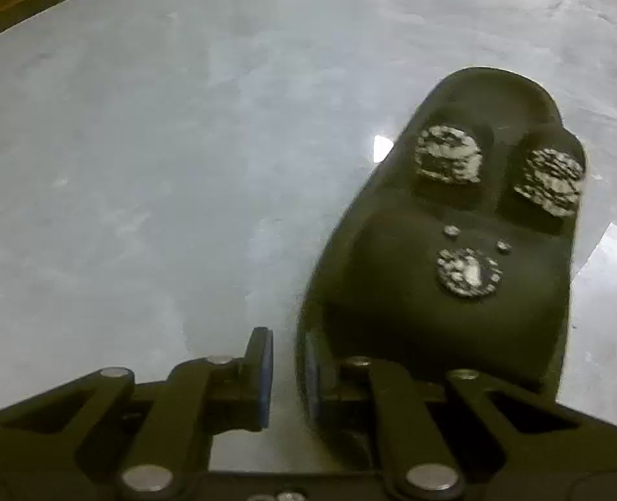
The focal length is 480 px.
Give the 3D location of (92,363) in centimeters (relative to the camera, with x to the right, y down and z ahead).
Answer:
(-10.5, 5.6, 21.7)

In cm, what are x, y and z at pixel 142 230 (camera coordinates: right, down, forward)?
(-9.6, -1.1, 27.0)

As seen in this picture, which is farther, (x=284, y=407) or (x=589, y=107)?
(x=589, y=107)

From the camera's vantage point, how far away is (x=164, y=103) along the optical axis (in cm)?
35.5

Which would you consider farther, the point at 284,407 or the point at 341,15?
the point at 341,15

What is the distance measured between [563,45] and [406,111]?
0.694ft

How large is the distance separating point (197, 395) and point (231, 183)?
0.706ft

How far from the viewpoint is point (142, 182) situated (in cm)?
29.6

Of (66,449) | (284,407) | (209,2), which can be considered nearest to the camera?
(66,449)

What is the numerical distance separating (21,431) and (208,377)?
0.133ft

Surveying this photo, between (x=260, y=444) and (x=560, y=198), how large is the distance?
0.150m

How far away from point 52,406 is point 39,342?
0.576 ft

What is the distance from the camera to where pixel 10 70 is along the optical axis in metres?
0.438

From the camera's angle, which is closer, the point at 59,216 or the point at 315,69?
the point at 59,216

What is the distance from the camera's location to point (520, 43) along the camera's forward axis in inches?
15.34

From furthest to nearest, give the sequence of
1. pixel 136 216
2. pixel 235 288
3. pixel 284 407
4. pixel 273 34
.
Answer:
pixel 273 34, pixel 136 216, pixel 235 288, pixel 284 407

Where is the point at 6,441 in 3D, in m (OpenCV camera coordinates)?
(-0.047, 0.030, 0.061)

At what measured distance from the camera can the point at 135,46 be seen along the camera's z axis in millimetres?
431

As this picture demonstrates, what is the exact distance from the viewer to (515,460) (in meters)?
0.062

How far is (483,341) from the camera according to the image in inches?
5.15

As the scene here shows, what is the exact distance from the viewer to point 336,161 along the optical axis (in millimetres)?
296

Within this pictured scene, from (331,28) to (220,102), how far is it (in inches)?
5.75

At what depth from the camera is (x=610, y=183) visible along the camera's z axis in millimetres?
270
